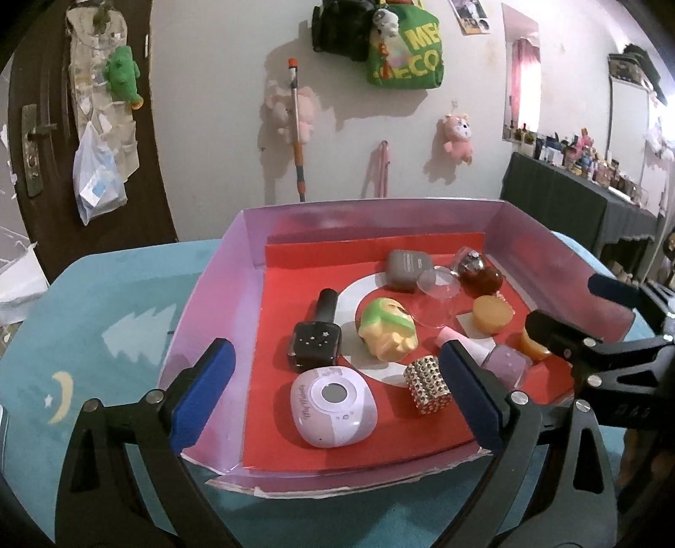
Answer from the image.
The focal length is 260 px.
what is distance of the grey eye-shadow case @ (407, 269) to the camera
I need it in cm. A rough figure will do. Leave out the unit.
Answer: 24
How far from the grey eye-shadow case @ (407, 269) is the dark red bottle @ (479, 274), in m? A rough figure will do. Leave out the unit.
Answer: 0.07
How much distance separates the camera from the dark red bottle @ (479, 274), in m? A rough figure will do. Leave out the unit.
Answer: 0.23
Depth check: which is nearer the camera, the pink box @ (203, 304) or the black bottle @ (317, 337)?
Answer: pink box
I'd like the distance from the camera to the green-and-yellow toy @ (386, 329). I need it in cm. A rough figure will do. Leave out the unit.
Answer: 16
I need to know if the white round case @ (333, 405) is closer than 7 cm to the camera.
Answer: No
